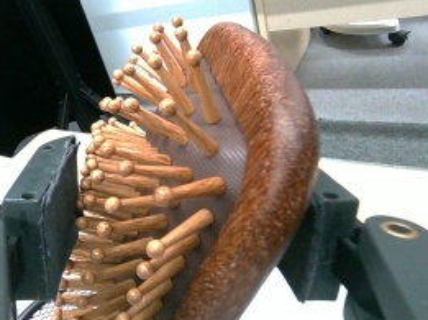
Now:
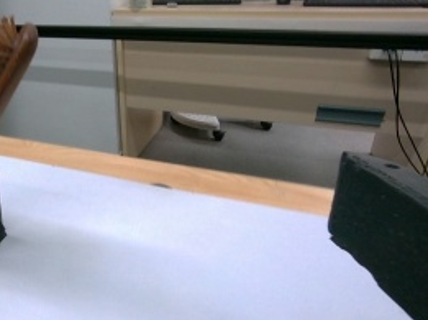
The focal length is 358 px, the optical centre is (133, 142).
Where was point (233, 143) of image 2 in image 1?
[424, 44]
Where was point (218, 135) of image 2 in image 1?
[398, 38]
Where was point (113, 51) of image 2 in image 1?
out of view
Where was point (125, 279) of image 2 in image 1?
out of view
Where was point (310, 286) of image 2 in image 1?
out of view
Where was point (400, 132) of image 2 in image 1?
out of view
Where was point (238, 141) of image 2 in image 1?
out of view
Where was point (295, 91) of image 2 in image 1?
out of view
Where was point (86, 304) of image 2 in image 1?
out of view
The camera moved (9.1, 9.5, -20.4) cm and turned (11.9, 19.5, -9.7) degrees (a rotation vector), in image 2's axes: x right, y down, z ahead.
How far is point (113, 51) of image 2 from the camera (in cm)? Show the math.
In image 1: out of view, so can't triangulate
Depth ~ 149.8 cm
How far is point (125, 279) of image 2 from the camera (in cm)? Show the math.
In image 1: out of view, so can't triangulate
Depth ~ 31.1 cm
